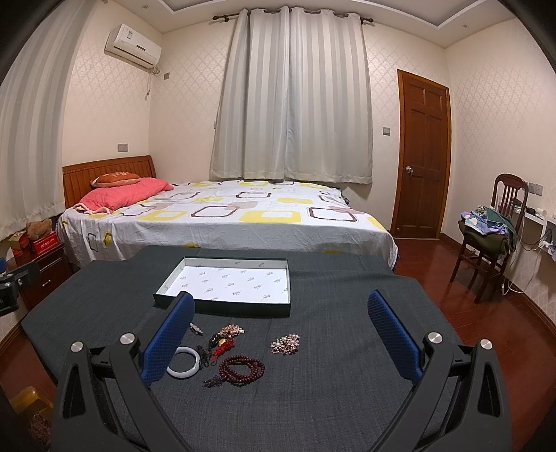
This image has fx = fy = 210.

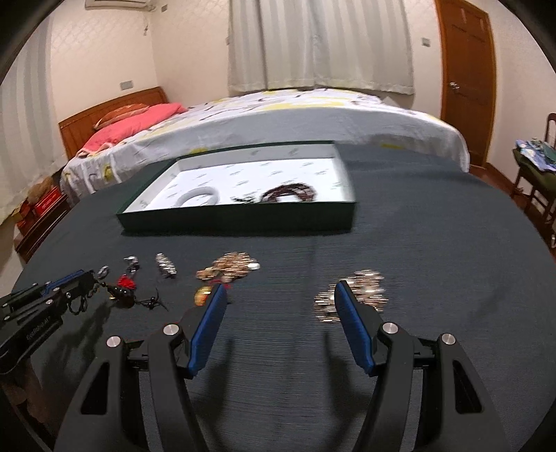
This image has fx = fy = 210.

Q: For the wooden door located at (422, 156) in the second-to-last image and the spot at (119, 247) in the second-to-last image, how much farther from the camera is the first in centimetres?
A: Roughly 109.8 centimetres
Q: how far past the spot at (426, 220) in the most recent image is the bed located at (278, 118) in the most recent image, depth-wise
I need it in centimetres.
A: Roughly 31.0 centimetres
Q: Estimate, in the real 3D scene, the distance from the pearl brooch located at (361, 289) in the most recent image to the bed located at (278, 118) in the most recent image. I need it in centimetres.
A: Roughly 52.4 centimetres
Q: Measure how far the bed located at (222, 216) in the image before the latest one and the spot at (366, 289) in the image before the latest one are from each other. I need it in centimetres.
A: Roughly 68.1 centimetres
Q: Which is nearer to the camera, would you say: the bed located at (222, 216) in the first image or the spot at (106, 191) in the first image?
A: The bed located at (222, 216) in the first image
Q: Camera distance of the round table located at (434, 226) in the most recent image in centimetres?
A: Roughly 20.6 centimetres
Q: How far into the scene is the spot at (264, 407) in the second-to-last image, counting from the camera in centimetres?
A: Roughly 23.5 centimetres
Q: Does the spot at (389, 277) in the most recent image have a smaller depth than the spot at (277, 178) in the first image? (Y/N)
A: Y
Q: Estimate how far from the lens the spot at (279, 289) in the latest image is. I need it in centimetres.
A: Roughly 17.4 centimetres
